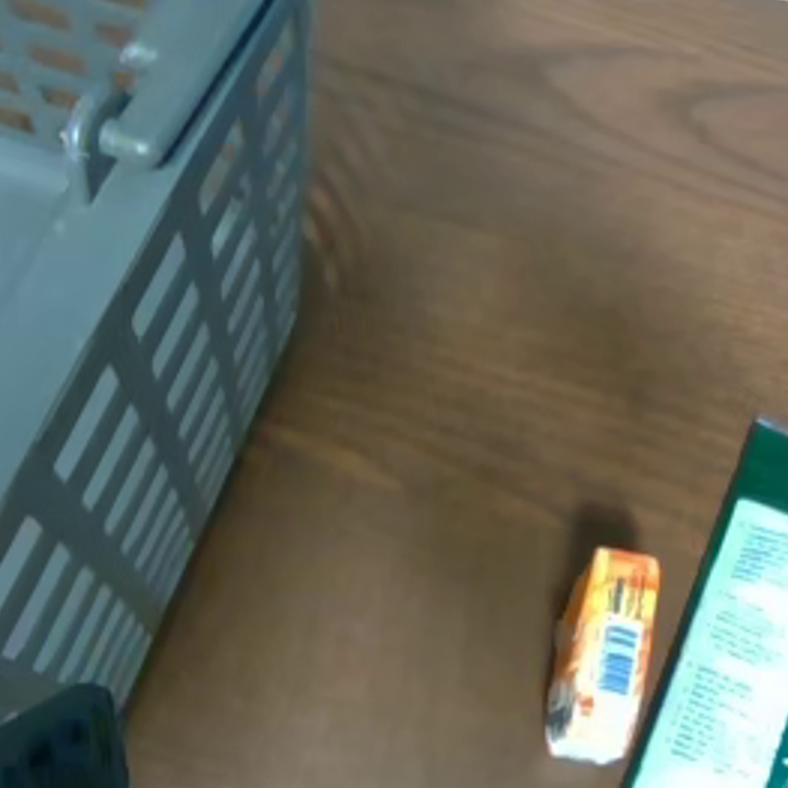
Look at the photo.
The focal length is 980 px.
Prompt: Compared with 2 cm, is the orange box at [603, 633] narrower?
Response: No

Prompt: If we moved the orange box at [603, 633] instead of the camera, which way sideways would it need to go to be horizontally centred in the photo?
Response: Left

